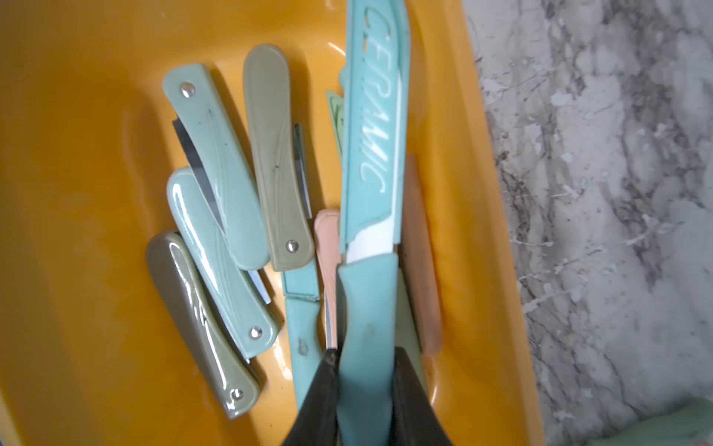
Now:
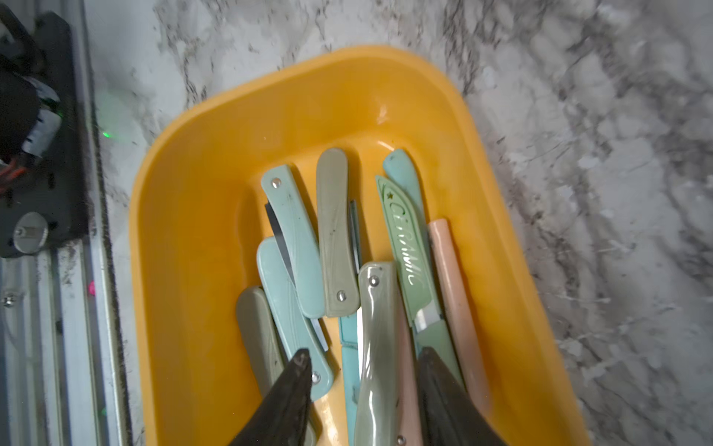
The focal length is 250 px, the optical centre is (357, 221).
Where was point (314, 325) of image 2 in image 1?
[253, 278]
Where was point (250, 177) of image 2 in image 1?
[143, 77]
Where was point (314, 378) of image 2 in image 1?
[256, 333]
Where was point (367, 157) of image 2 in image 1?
[316, 64]
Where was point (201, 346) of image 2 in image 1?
[90, 314]
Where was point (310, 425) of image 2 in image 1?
[253, 379]
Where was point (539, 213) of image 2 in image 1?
[505, 153]
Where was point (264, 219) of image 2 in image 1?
[173, 142]
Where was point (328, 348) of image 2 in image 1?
[270, 300]
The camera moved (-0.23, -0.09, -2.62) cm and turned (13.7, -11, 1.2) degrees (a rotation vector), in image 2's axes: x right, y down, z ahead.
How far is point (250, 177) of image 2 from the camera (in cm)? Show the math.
In image 1: (143, 77)
Lens distortion: small, but non-square pixels can throw off triangulation
Estimated depth ≈ 17.4 cm
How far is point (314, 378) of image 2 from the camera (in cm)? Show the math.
In image 1: (256, 333)
Lens distortion: small, but non-square pixels can throw off triangulation
Estimated depth ≈ 14.8 cm
